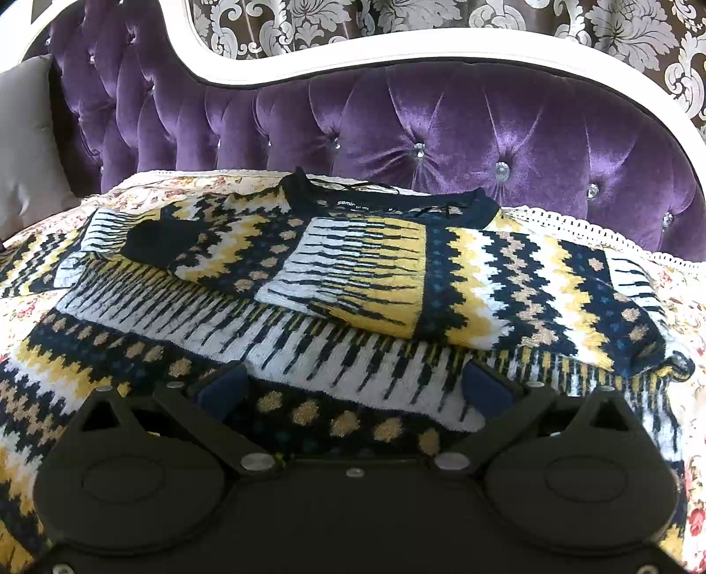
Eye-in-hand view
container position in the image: Container not found.
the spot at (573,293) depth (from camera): 6.5 inches.
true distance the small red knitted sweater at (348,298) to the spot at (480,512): Not in this picture.
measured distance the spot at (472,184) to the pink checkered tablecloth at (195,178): Not in this picture.
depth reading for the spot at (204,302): 6.6 inches.
